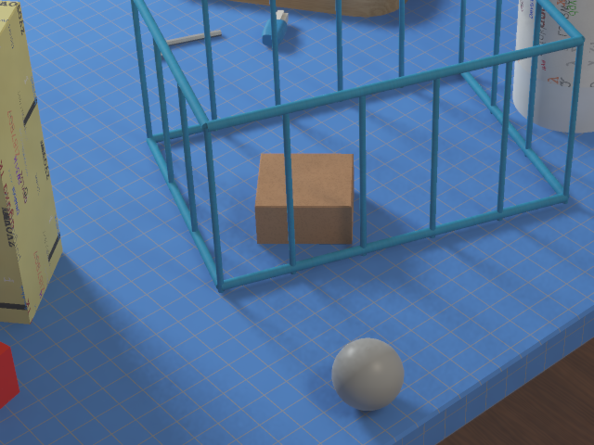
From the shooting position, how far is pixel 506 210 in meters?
1.040

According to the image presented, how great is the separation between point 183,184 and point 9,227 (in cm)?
18.8

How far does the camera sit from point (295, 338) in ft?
3.149

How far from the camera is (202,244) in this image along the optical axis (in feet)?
3.357

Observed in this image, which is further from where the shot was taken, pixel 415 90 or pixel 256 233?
pixel 415 90

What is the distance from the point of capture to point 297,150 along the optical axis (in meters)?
1.114

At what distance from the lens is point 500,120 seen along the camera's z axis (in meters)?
1.125

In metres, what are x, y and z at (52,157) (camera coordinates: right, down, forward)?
(-0.179, -0.048, 1.118)

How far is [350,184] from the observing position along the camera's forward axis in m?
1.027

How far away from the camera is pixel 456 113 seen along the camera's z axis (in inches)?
45.02

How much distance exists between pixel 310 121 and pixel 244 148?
0.058 metres

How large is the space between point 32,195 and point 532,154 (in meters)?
0.359

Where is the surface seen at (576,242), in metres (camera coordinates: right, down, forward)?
(0.187, 0.013, 1.023)

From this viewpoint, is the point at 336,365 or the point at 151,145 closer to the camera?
the point at 336,365

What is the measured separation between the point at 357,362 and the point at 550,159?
28.6 cm

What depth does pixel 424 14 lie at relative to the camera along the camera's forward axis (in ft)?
4.115

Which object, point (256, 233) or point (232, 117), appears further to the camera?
point (256, 233)
